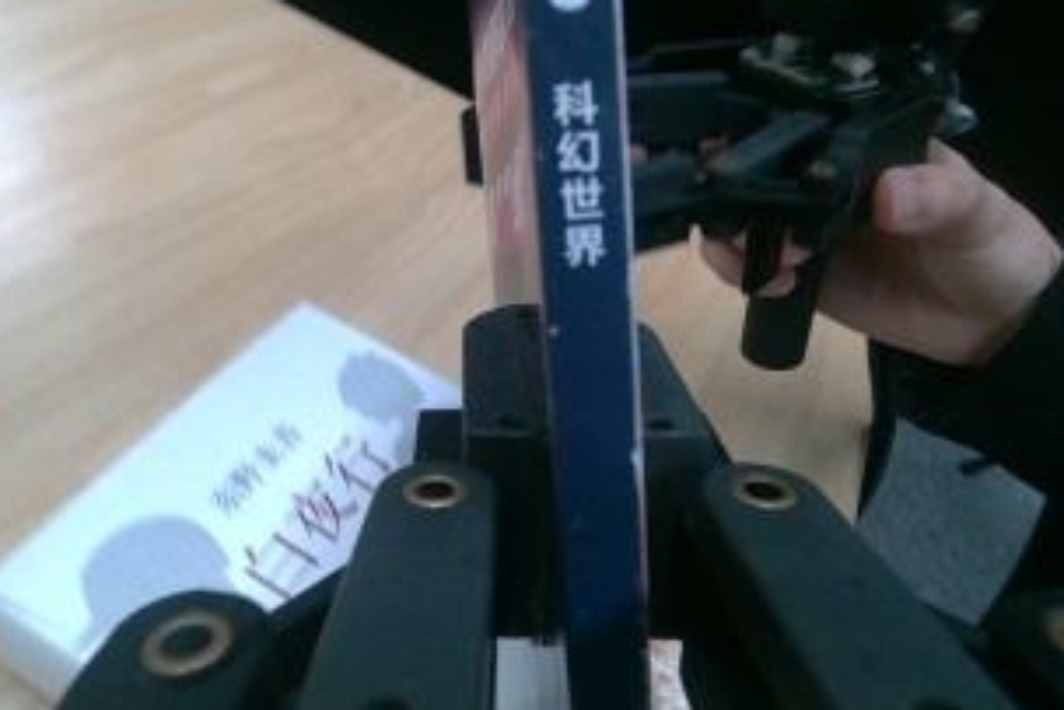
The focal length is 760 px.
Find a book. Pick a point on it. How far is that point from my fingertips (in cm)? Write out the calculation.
Where the fingertips would meet: pixel (544, 372), depth: about 11.2 cm
Book: pixel (229, 505), depth: about 22.5 cm
Forward = object depth - fingertip depth = 22.5 - 11.2 = 11.3 cm
Right of the fingertips: about -8.3 cm
Down from the fingertips: about 4.7 cm
Distance = sqrt(forward^2 + right^2 + down^2) = sqrt(11.3^2 + (-8.3)^2 + 4.7^2) = 14.8 cm
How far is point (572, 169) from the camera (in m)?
0.062
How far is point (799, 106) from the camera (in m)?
0.226
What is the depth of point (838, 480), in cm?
36.1
